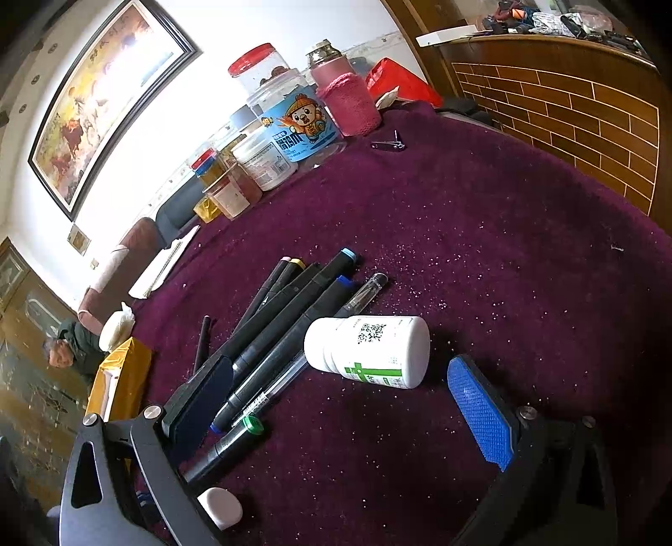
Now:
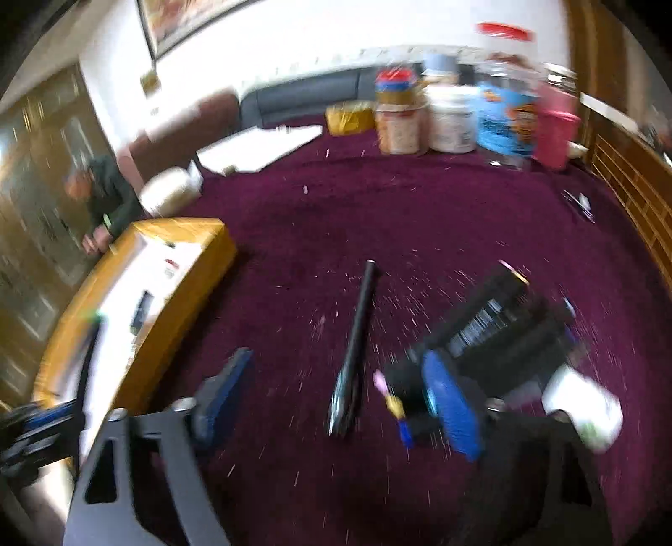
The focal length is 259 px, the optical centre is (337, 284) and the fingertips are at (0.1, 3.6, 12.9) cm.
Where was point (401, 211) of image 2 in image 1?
[234, 264]
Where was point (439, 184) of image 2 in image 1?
[261, 222]
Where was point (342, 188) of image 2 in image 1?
[205, 268]
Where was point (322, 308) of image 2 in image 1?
[189, 364]
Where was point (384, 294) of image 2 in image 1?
[215, 335]
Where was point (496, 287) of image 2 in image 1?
[271, 284]
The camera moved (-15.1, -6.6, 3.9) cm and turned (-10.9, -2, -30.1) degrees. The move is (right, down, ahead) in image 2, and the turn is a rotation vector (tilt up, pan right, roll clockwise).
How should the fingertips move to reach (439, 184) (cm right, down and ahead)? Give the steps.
Same point in image 1: (261, 222)
Lens distortion: too large to triangulate
Depth ≈ 29.2 cm
Right of the camera ≈ 12.9 cm
Down from the camera ≈ -12.6 cm
Offset = (right, down, depth) - fingertips = (12.9, -12.6, 29.2) - (0.1, 3.6, 12.9) = (12.8, -16.2, 16.3) cm
Between the fingers? no
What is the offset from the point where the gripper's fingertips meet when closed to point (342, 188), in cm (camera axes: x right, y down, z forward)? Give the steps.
Same point in image 1: (205, 268)
Lens distortion: too large to triangulate
Depth ≈ 32.0 cm
Right of the camera ≈ 0.7 cm
Down from the camera ≈ -12.5 cm
Offset = (right, down, depth) - fingertips = (0.7, -12.5, 32.0) - (0.1, 3.6, 12.9) = (0.6, -16.1, 19.1) cm
Between the fingers? no
